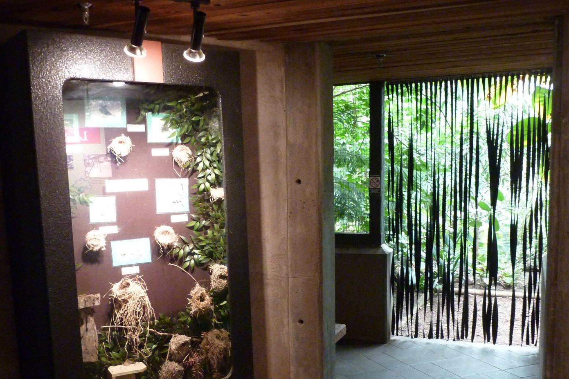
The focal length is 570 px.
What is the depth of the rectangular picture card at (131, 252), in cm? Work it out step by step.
Edges: (111, 254), (151, 250)
Actual span ~ 23.0 cm
Span in pixels = sqrt((151 - 111)**2 + (254 - 250)**2) = 40 px
Depth = focal length * actual span / span in pixels = 570 * 23.0 / 40 = 327.8 cm
